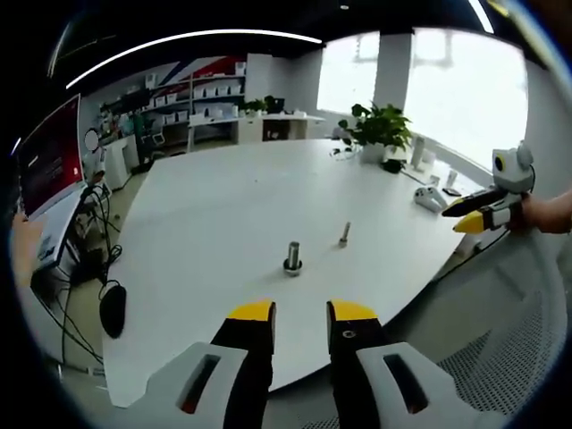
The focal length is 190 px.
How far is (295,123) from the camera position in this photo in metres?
3.41

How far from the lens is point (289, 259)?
1.090ft

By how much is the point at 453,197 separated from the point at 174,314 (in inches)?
47.31

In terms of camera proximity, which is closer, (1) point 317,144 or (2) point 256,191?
(2) point 256,191

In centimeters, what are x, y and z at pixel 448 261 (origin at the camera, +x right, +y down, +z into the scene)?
(41.9, 12.1, 39.8)

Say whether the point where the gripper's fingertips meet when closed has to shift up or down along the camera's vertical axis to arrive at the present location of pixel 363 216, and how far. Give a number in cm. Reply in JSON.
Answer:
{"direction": "up", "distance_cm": 5.4}

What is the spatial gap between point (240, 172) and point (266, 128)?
3.44 m

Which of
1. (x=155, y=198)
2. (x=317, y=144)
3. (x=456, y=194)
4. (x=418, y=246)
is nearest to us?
(x=418, y=246)

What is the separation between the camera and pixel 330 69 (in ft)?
11.28

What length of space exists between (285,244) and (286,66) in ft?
19.73

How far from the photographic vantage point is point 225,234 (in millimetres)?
423

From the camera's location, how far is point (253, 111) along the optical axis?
3.07 m

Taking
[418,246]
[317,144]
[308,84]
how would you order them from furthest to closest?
[308,84], [317,144], [418,246]

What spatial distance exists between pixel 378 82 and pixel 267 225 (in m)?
3.64

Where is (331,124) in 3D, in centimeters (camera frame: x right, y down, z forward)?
(74.5, -211.1, 388.6)

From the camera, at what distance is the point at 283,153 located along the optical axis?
99.6 centimetres

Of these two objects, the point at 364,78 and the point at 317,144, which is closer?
the point at 317,144

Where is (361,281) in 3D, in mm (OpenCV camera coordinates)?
(122, 124, 339)

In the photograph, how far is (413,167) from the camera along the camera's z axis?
1.07 meters

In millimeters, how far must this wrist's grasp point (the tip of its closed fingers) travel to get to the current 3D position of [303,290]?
208

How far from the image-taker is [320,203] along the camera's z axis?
572mm

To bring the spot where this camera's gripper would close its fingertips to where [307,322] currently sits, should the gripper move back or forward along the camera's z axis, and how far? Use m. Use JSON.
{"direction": "forward", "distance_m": 0.143}

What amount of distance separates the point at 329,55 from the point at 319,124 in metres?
2.17

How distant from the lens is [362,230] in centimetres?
47.5

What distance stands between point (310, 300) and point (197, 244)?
0.910 feet

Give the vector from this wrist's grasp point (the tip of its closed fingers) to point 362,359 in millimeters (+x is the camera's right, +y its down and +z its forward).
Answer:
(26, 2, -72)

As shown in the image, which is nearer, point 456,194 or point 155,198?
point 155,198
